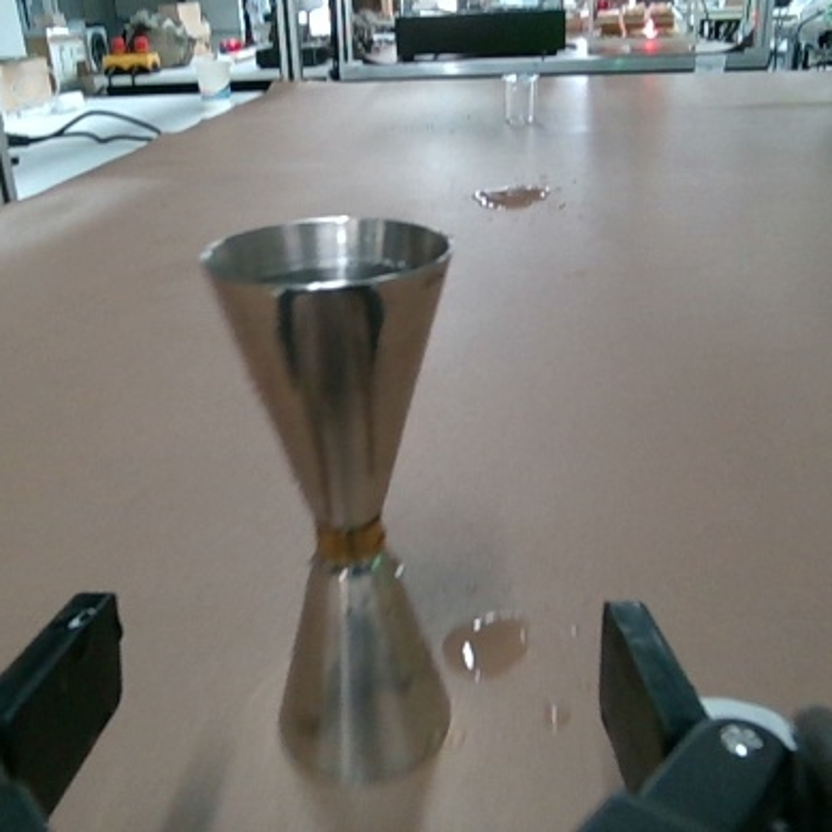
1. In which direction and by how much should the end effector translate sideways to align with the shiny metal cone-shaped jigger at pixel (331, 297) (centimetres)?
0.3 cm left
